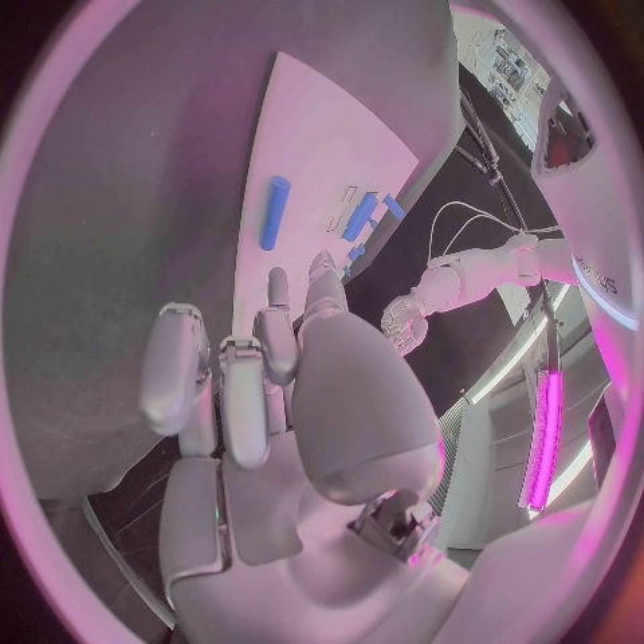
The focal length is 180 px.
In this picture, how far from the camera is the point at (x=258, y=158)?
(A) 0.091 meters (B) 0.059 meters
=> A
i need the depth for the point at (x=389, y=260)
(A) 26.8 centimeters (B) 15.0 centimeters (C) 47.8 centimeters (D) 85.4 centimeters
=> D
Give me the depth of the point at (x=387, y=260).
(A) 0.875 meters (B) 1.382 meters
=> A
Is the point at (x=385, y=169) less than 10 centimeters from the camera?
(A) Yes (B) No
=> B
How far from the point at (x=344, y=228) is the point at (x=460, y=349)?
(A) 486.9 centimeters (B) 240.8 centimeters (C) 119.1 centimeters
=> C
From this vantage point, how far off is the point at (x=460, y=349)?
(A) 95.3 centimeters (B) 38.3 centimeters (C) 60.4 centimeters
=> A
